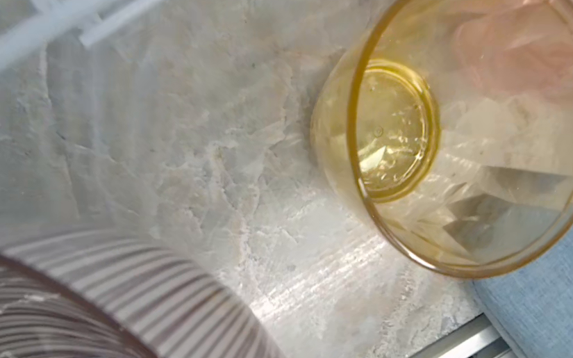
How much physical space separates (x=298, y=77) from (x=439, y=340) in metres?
0.147

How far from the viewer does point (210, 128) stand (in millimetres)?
208

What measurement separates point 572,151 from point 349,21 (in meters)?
0.109

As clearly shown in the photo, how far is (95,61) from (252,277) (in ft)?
0.356

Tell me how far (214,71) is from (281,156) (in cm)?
4.5

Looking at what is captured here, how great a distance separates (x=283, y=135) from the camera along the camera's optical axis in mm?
214

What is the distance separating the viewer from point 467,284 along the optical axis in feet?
0.770

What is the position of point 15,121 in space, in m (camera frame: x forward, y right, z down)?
(0.194, -0.108, -0.021)

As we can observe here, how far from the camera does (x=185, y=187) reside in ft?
0.681

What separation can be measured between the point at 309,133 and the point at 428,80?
0.060 m

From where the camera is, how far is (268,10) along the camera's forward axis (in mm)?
208

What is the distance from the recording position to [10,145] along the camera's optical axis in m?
0.194

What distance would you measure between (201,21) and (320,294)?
0.416ft

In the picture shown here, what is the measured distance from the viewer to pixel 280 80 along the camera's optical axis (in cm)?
21.2

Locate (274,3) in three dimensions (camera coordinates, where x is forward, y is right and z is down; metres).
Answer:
(0.208, -0.005, -0.071)

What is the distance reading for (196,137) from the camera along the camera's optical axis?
0.678 ft

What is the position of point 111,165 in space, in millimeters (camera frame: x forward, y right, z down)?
(201, -73, -5)

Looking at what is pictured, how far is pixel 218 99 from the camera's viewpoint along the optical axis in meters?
0.207
